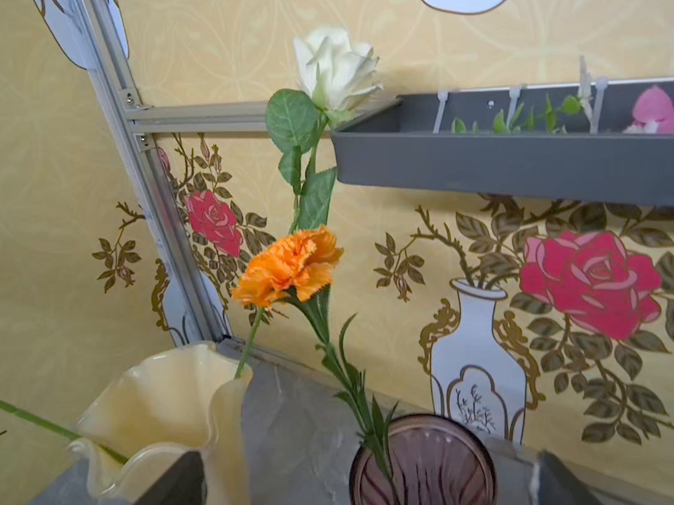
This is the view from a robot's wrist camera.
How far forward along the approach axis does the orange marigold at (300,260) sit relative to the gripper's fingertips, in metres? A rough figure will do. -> around 0.17 m
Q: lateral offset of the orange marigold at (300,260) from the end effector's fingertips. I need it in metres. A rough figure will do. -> left by 0.04 m
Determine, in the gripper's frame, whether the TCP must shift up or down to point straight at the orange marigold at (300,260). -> down
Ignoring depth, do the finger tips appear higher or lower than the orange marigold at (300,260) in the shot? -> lower
